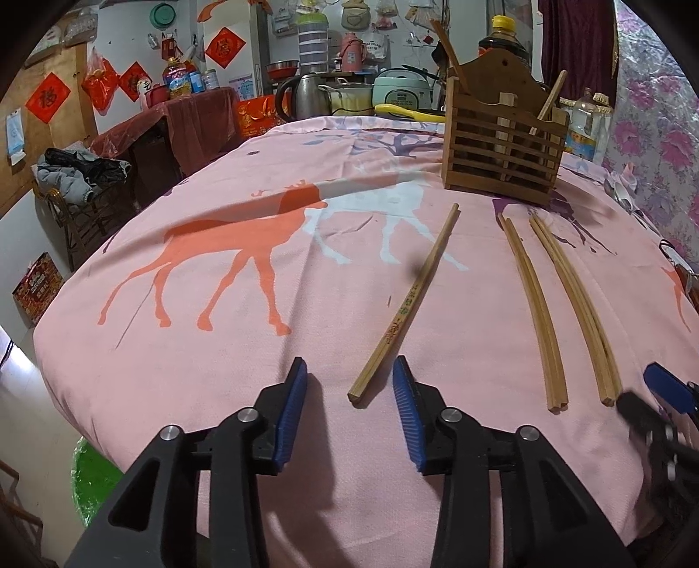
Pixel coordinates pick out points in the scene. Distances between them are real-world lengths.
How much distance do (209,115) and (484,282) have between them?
6.604 feet

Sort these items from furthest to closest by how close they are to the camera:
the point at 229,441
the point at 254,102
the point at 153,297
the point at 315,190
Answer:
1. the point at 254,102
2. the point at 315,190
3. the point at 153,297
4. the point at 229,441

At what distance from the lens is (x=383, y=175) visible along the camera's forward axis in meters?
0.29

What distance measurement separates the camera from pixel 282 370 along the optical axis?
0.13m

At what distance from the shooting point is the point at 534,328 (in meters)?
0.14

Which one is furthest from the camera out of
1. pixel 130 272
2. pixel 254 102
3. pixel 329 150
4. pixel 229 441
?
pixel 254 102

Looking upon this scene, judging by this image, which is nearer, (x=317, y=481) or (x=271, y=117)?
(x=317, y=481)

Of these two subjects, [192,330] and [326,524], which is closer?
[326,524]

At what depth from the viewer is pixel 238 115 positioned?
5.220 feet

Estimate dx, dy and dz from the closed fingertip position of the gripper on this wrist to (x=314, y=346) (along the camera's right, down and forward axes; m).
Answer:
(-0.019, -0.009, 0.008)

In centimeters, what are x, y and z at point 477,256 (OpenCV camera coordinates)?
(9.8, -3.2, 19.2)

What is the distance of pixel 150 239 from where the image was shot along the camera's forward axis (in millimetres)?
216

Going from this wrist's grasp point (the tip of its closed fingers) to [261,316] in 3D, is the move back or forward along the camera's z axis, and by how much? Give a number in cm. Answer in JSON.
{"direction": "forward", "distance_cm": 2.3}

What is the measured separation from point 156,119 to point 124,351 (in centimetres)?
162.8

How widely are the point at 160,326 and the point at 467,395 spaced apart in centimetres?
18.7

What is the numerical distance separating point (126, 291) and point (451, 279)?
0.851 ft

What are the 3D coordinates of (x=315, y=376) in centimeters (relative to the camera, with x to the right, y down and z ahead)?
(-1.7, 3.8, 12.6)

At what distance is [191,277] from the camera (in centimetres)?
17.9

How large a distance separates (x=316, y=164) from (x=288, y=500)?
1.214 ft

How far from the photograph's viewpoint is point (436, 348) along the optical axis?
5.34 inches

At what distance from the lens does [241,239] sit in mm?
212

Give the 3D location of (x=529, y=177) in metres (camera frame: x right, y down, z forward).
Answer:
(0.213, -0.143, 0.245)

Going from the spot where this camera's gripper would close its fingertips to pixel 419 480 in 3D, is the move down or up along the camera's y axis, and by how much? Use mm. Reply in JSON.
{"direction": "down", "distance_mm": 39}

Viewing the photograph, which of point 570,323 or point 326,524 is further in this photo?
point 570,323

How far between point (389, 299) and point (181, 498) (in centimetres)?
14.4

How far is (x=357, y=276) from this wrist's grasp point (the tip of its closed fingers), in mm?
67

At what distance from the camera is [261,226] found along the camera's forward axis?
8.96 inches
